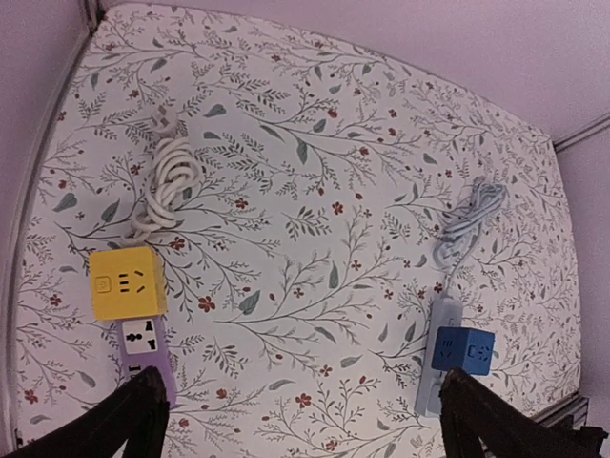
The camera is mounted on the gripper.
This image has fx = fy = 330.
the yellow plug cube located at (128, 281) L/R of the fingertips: left
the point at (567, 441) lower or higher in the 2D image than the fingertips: lower
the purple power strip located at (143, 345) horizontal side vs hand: left
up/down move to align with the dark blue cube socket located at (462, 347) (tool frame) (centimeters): down by 20
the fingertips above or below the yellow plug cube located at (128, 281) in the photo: below
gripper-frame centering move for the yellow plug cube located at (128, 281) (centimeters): left by 15, down by 6
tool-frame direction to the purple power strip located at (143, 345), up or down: down
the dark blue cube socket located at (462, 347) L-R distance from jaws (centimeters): right by 20
